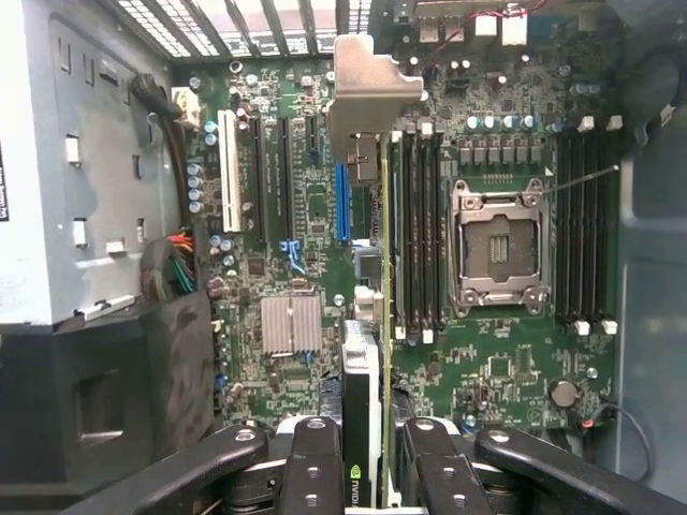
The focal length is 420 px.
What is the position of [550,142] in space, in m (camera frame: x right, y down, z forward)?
(0.154, -0.089, 0.310)

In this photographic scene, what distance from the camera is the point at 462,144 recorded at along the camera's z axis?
0.310m

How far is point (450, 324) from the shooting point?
0.324 m

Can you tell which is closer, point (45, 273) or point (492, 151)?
point (45, 273)

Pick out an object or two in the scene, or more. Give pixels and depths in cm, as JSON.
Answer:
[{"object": "green motherboard", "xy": [516, 364], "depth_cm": 32.6}, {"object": "square metal processor socket", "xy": [496, 244], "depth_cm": 31.5}, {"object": "gpu", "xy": [362, 417], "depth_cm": 12.2}]

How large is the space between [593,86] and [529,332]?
186 mm

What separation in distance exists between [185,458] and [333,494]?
0.034 metres

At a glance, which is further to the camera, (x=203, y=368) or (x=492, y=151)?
(x=492, y=151)

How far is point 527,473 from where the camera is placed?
89 mm

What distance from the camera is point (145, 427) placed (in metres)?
0.211

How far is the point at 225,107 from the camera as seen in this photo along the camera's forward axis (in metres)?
0.310

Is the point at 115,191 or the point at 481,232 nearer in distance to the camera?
the point at 115,191

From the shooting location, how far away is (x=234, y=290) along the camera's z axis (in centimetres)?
32.2

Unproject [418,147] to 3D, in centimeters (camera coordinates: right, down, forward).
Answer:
(5.5, -8.3, 30.6)

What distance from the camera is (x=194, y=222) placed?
30.8 centimetres

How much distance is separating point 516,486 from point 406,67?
0.941 feet

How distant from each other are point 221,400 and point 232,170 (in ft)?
0.574

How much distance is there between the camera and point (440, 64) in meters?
0.302
